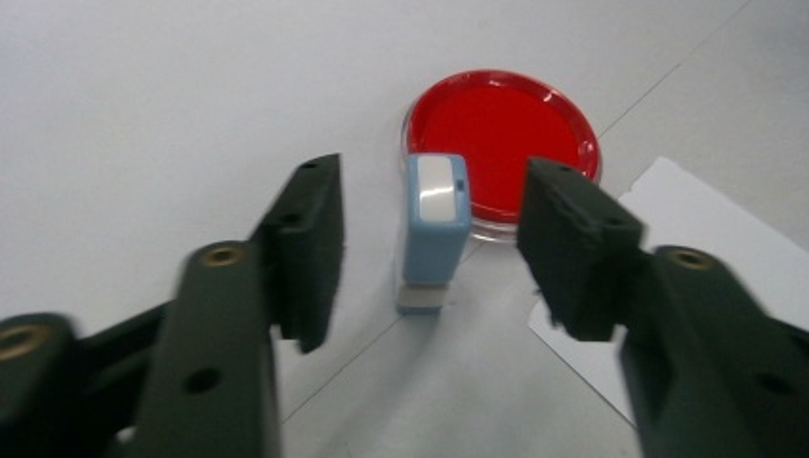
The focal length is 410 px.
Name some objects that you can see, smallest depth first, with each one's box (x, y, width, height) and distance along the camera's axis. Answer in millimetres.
1. light blue box: [403, 153, 68, 131]; 103 mm
2. red petri dish: [406, 71, 193, 154]; 168 mm
3. white paper sheet: [529, 158, 280, 264]; 168 mm

